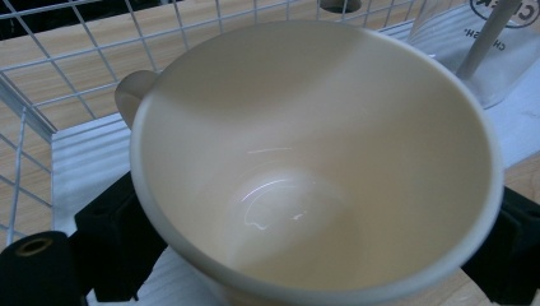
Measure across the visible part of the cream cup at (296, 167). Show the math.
Real size ~ 8.3 cm
Edge pixels: (139, 199), (489, 129)
Size in the image = sqrt((489 - 139)**2 + (199 - 129)**2) = 357 px
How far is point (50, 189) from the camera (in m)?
0.159
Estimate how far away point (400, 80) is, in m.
0.087
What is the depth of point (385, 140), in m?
0.096
